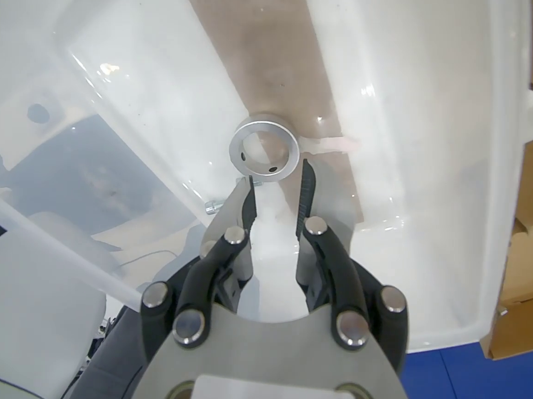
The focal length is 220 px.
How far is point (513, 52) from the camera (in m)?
0.121
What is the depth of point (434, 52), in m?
0.129
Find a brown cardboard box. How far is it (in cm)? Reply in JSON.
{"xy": [506, 342], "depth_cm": 28.0}
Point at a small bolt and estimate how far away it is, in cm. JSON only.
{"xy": [189, 323], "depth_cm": 5.6}
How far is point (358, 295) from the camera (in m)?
0.066
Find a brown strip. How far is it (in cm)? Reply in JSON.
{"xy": [251, 8], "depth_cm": 12.0}
